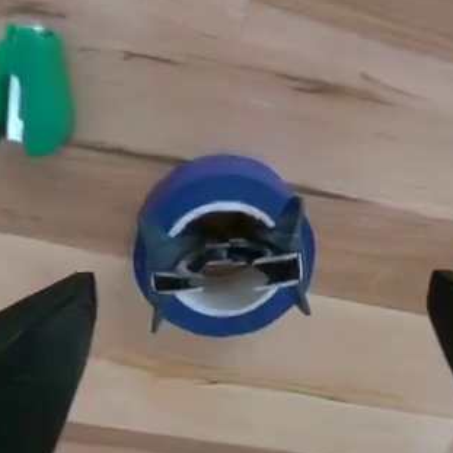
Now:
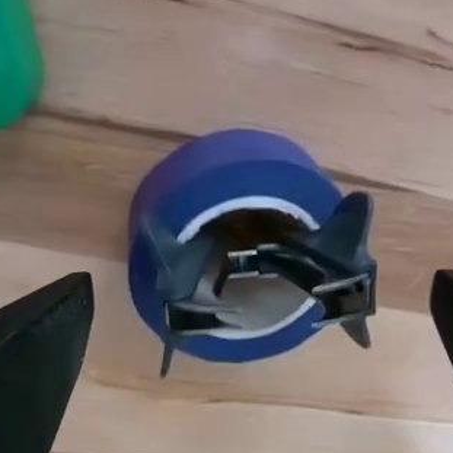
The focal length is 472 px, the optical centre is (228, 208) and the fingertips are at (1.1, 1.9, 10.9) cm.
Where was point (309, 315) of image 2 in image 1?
[272, 294]
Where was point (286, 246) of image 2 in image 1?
[249, 240]
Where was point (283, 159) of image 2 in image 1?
[245, 174]
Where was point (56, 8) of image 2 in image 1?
[83, 69]
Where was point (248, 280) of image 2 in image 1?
[224, 267]
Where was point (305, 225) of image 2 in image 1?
[264, 223]
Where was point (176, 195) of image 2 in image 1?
[167, 201]
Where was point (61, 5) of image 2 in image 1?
[87, 67]
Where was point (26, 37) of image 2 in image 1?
[63, 93]
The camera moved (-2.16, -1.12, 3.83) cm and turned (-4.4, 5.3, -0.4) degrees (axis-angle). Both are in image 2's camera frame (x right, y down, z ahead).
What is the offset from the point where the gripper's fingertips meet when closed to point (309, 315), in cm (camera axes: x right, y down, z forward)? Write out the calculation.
Same point in image 1: (272, 294)
Lens distortion: small
With the camera's turn undone = (272, 294) rotated by (4.4, -5.3, 0.4) degrees = (227, 257)
Parallax in x = 227 - 309 = -82 px
Pixels from centre = 227 - 228 = -1 px
Depth = (focal length * move right - pixels from centre * move ahead) / parallax = (472 * (-2.16) - (-1) * 3.83) / (-82) = (-1019.52 - (-3.83)) / (-82) = -1015.69 / (-82) = 12.4 cm
Right of the camera = (x - centre x) * depth / focal length = (309 - 228) * 12.4 / 472 = 2.1 cm
Down from the camera = (y - centre y) * depth / focal length = (315 - 208) * 12.4 / 472 = 2.8 cm
Offset = (right, down, depth) - fingertips = (2.1, 2.8, 12.4) - (1.1, 1.9, 10.9) = (1.0, 0.9, 1.5) cm
Between the fingers? maybe
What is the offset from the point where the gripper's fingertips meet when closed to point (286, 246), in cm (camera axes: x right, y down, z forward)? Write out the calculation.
Same point in image 1: (249, 240)
Lens distortion: small
With the camera's turn undone = (249, 240) rotated by (4.4, -5.3, 0.4) degrees = (205, 204)
Parallax in x = 205 - 286 = -81 px
Pixels from centre = 205 - 228 = -23 px
Depth = (focal length * move right - pixels from centre * move ahead) / parallax = (472 * (-2.16) - (-23) * 3.83) / (-81) = (-1019.52 - (-88.09)) / (-81) = -931.43 / (-81) = 11.5 cm
Right of the camera = (x - centre x) * depth / focal length = (286 - 228) * 11.5 / 472 = 1.4 cm
Down from the camera = (y - centre y) * depth / focal length = (246 - 208) * 11.5 / 472 = 0.9 cm
Offset = (right, down, depth) - fingertips = (1.4, 0.9, 11.5) - (1.1, 1.9, 10.9) = (0.3, -1.0, 0.6) cm
Between the fingers? maybe
